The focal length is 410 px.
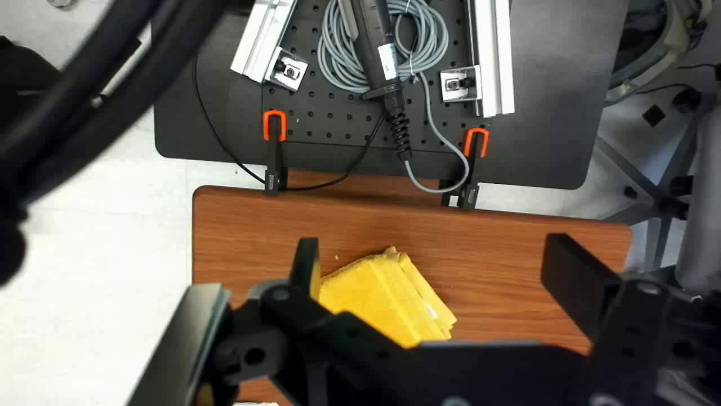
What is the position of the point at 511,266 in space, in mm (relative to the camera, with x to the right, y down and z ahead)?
(210, 87, 579)

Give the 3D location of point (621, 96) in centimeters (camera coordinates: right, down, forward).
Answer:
(59.6, -24.8, 95.0)

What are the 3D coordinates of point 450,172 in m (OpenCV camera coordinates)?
(0.124, -0.045, 0.570)

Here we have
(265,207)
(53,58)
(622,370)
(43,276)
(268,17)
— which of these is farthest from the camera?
(43,276)

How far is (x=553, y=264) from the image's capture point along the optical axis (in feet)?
0.503

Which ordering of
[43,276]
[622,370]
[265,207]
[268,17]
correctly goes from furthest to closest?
[43,276], [265,207], [268,17], [622,370]

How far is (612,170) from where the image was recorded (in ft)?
4.425

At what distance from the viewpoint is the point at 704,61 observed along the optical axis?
3.643ft

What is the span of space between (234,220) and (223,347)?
0.457 metres

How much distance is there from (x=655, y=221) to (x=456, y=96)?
110.8 cm

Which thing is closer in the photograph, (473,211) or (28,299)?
(473,211)

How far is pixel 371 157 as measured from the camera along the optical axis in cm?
56.3

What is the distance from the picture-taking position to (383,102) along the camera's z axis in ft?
1.751

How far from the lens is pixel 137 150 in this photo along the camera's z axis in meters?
1.251

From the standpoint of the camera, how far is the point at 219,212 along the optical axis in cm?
53.8

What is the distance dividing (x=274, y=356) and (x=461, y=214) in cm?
47.0

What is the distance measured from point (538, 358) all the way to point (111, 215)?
146.6 cm

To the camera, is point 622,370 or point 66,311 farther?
point 66,311

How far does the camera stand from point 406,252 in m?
0.523

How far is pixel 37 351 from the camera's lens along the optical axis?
55.87 inches

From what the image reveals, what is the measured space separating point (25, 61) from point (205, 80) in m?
0.897

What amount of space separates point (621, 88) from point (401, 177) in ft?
2.212

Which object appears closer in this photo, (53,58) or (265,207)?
(265,207)
